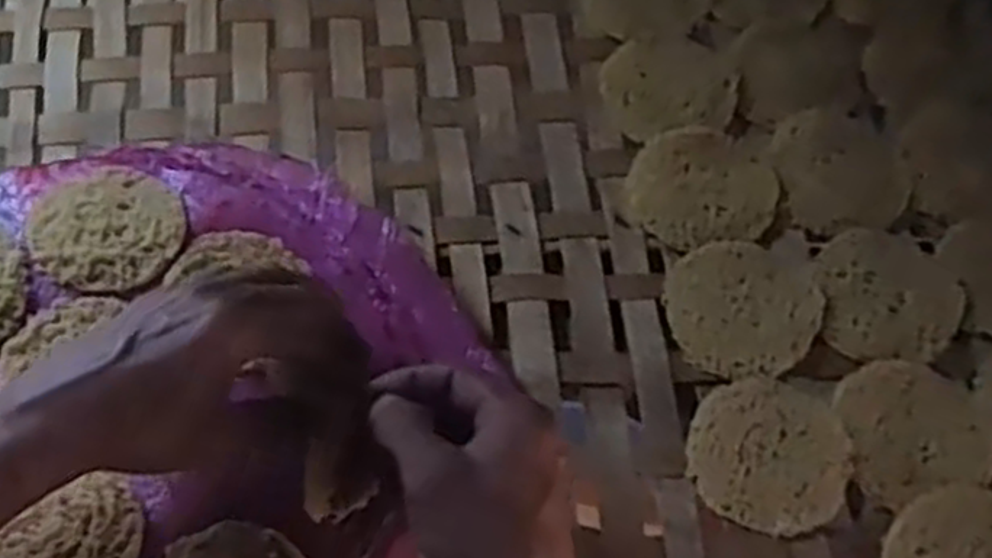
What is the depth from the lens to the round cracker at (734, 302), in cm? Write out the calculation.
Opposite edges: (665, 306), (824, 306)
Physical size across the view: about 8.7 cm
Apparent size = 824 - 665 = 159 px
Focal length: about 1050 px
Distance from the camera = focal length * physical size / apparent size = 1050 * 8.7 / 159 = 57.5 cm
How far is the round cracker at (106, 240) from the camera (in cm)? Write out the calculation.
Opposite edges: (24, 232), (187, 232)
Physical size across the view: about 8.5 cm
Apparent size = 187 - 24 = 163 px
Distance from the camera = focal length * physical size / apparent size = 1050 * 8.5 / 163 = 54.8 cm
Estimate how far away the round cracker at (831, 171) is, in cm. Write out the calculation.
Opposite edges: (776, 171), (906, 172)
Physical size across the view: about 7.5 cm
Apparent size = sqrt((906 - 776)^2 + (172 - 171)^2) = 130 px
Distance from the camera = focal length * physical size / apparent size = 1050 * 7.5 / 130 = 60.6 cm
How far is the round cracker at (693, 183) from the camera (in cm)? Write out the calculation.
Opposite edges: (623, 190), (780, 190)
Physical size across the view: about 9.0 cm
Apparent size = 780 - 623 = 157 px
Distance from the camera = focal length * physical size / apparent size = 1050 * 9.0 / 157 = 60.2 cm
